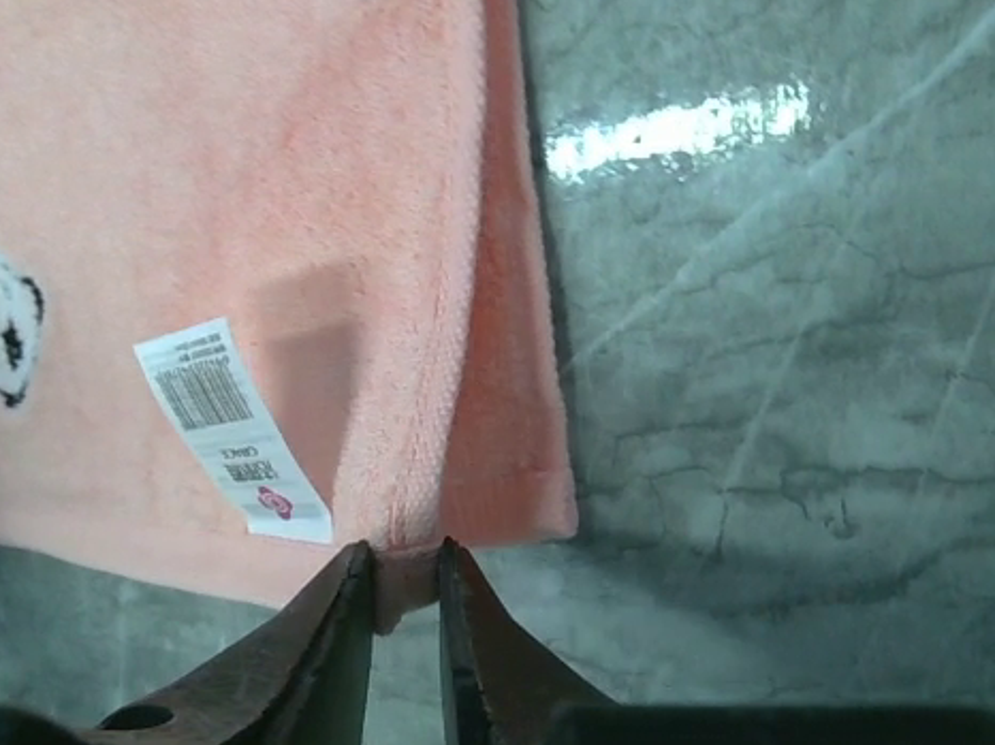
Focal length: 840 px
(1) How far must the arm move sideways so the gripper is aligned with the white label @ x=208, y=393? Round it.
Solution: Close to 2 inches left.
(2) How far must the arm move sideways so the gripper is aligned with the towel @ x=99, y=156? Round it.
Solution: Close to 3 inches left.
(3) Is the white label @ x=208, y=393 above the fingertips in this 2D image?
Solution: Yes.
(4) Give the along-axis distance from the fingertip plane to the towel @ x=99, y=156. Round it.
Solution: Roughly 4 inches ahead of the tips.
